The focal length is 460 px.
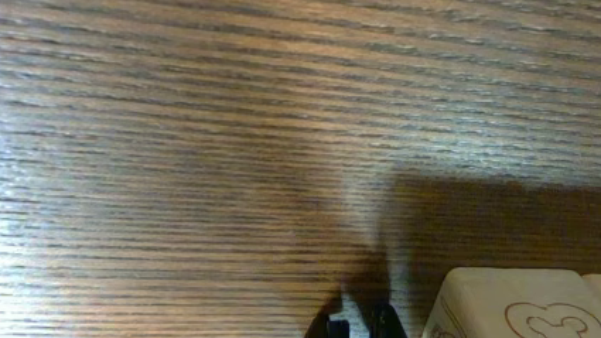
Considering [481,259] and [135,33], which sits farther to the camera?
[481,259]

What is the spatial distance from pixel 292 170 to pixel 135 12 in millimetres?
32

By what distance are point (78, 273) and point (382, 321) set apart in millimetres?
56

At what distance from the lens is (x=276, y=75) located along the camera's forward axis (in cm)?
6.7

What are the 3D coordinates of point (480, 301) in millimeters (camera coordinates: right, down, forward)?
(33, 24, 80)

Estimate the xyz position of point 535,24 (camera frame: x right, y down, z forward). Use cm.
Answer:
(3.5, -2.1, 6.5)

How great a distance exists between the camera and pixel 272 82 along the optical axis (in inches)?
2.67

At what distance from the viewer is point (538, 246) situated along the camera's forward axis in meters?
0.09

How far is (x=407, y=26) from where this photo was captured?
64mm

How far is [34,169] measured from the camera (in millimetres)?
73

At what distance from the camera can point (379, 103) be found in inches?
2.76

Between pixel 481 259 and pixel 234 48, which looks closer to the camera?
pixel 234 48

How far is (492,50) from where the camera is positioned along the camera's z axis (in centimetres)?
6.6

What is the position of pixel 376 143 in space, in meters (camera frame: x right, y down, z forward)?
(0.012, -0.004, 0.074)

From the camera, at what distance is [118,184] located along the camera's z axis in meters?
0.07

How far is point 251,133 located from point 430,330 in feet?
0.18

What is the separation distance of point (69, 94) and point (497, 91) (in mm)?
63

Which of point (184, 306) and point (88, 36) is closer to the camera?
point (88, 36)

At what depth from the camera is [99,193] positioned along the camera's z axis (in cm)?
7.6

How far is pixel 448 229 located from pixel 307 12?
0.05 m
